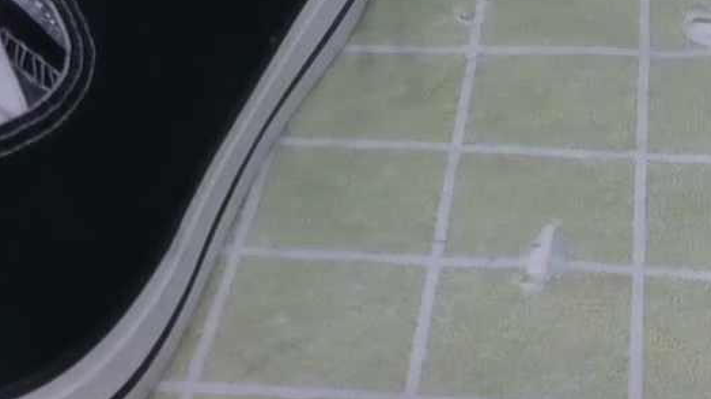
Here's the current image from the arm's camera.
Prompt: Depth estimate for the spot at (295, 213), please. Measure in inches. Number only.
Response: 12.4

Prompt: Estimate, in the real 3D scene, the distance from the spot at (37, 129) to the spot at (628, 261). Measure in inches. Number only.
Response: 5.4

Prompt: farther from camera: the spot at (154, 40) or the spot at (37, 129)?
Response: spot at (154, 40)

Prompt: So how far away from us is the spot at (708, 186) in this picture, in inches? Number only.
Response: 12.0

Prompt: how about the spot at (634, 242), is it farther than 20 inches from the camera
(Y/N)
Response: N

